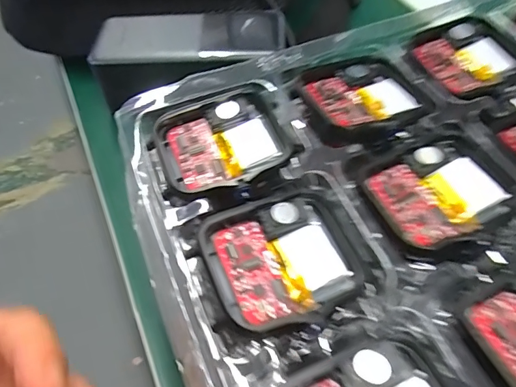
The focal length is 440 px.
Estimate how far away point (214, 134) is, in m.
0.147
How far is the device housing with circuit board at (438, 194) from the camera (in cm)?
14.1
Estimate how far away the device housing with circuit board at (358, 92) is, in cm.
16.4
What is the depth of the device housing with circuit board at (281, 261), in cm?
12.6
